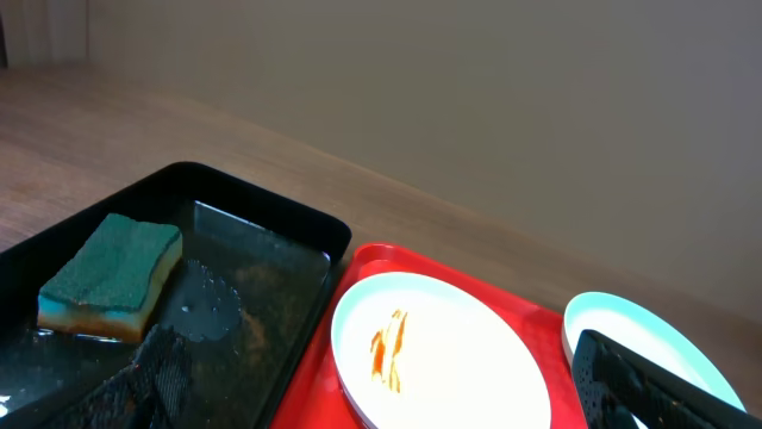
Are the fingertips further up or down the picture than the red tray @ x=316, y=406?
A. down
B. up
B
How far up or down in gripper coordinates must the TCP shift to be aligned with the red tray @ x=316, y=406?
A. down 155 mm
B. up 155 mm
A
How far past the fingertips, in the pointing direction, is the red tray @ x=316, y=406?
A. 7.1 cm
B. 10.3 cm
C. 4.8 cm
B
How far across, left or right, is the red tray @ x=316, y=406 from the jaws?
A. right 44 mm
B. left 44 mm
B
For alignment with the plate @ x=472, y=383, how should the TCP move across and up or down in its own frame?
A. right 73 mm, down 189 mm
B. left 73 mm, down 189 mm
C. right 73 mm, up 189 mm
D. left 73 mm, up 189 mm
A
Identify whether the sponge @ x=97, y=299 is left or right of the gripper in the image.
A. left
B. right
A
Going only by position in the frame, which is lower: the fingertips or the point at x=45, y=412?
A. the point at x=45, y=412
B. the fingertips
A
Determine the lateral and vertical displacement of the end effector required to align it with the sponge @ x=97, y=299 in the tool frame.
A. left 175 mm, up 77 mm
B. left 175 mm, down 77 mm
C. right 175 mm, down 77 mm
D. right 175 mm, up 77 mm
B
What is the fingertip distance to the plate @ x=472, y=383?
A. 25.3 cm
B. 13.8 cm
A
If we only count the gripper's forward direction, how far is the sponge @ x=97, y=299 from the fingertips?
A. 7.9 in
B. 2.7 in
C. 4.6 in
C
